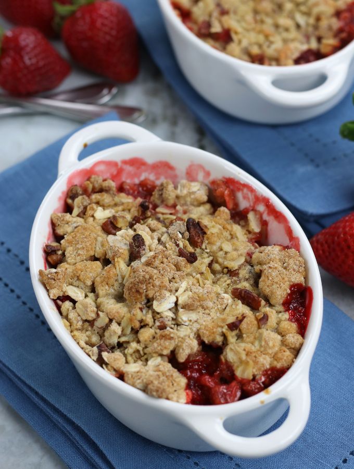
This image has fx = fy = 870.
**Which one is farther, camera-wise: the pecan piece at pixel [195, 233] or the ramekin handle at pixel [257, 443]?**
The pecan piece

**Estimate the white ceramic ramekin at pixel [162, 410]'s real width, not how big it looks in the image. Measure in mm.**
~108 mm

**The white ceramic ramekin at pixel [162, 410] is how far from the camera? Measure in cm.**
~33.8 cm

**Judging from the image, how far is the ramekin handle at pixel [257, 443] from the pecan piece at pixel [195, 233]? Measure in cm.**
~10.1 cm

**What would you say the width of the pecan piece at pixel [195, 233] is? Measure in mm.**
~7 mm

